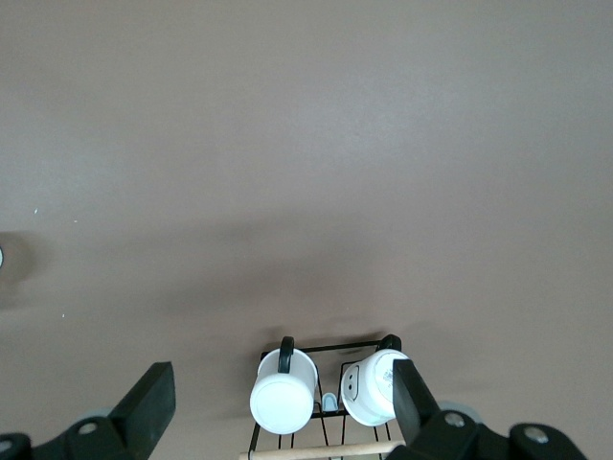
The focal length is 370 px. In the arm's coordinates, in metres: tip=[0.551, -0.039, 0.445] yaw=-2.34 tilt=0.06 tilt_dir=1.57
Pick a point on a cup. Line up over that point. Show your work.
Cup: at (282, 400)
Where the gripper would land: (311, 225)
Gap right in the picture ≈ -0.037 m
Gap up in the picture ≈ -0.208 m
Picture right, in the arm's axes = (cos(yaw), sin(yaw)) = (cos(-2.34), sin(-2.34)) = (-0.696, -0.718)
Picture up, in the arm's axes = (-sin(yaw), cos(yaw)) = (0.718, -0.696)
Move = gap right × picture right + gap up × picture up = -0.037 × (-0.696, -0.718) + (-0.208) × (0.718, -0.696) = (-0.124, 0.171) m
New position = tip + move = (0.551, -0.039) + (-0.124, 0.171) = (0.427, 0.132) m
Length of the move = √((-0.124)² + 0.171²) = 0.211 m
Lined up before the move (within 0.02 m)? 0.211 ≥ 0.02, so no
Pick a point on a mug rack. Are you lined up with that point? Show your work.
Mug rack: at (381, 445)
Where the gripper would land: (311, 225)
Gap right in the picture ≈ 0.093 m
Gap up in the picture ≈ -0.266 m
Picture right, in the arm's axes = (cos(yaw), sin(yaw)) = (cos(-2.34), sin(-2.34)) = (-0.696, -0.718)
Picture up, in the arm's axes = (-sin(yaw), cos(yaw)) = (0.718, -0.696)
Move = gap right × picture right + gap up × picture up = 0.093 × (-0.696, -0.718) + (-0.266) × (0.718, -0.696) = (-0.256, 0.118) m
New position = tip + move = (0.551, -0.039) + (-0.256, 0.118) = (0.295, 0.079) m
Length of the move = √((-0.256)² + 0.118²) = 0.282 m
Lined up (within 0.02 m)? 0.282 ≥ 0.02, so no
